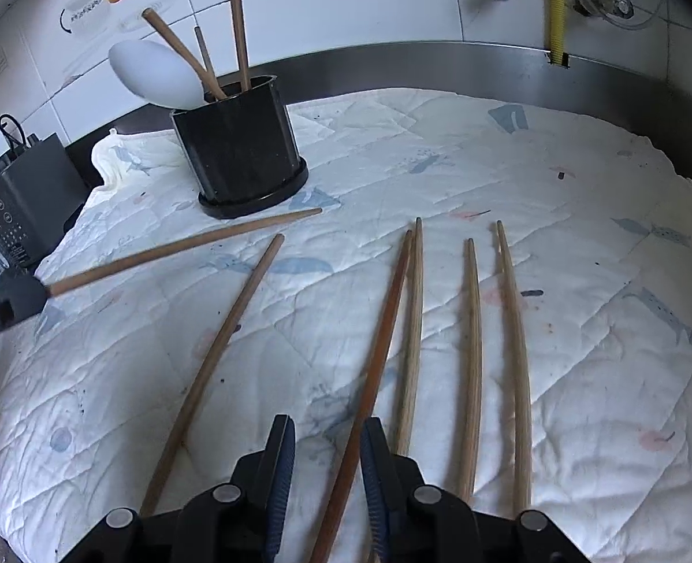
The camera is separated from the held chopstick at (x=182, y=244) by 29.7 centimetres.
From the viewpoint of this photo, the surface at (x=577, y=303) is 18.0 centimetres away.
In terms of distance to the camera, between the surface at (x=331, y=485) and the dark brown chopstick at (x=368, y=384) the larger belongs to the dark brown chopstick at (x=368, y=384).
The distance separating the dark brown chopstick at (x=368, y=384) and the held chopstick at (x=182, y=244) is roughly 22.4 centimetres.
Along the optical axis, the surface at (x=110, y=219) is offset behind the surface at (x=347, y=322) by 19.9 centimetres.
Measured from the camera, the surface at (x=123, y=140) is 45.3 centimetres away.
